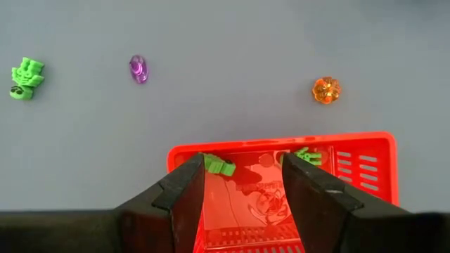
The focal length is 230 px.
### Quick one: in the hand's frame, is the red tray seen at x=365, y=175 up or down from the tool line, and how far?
0.040 m down

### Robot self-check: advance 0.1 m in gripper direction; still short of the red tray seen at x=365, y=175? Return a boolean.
false

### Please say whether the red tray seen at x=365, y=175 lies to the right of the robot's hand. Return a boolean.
true

